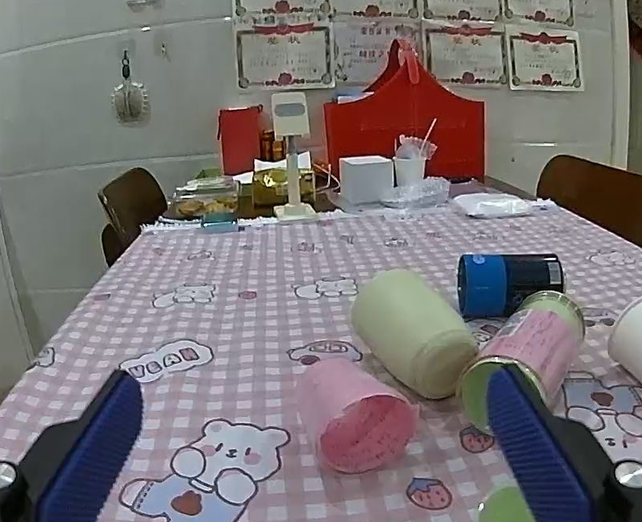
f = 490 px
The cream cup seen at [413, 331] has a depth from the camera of 0.37 m.
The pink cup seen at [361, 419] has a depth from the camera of 0.30 m.
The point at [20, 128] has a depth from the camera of 1.28 m.
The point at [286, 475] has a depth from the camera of 0.31 m.
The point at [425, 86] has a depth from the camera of 1.16 m.
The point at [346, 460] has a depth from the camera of 0.30 m.
